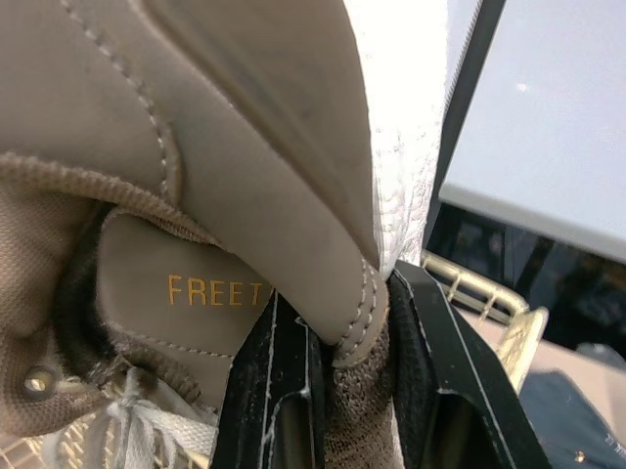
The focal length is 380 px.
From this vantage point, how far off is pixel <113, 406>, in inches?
Approximately 4.1 in
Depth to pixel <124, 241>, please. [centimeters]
Approximately 8.6 cm
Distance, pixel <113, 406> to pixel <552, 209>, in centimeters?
Approximately 67.7 cm
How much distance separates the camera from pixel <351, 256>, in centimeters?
Approximately 6.3 cm
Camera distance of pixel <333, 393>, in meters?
Approximately 0.074 m
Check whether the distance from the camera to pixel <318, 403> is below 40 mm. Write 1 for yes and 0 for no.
0
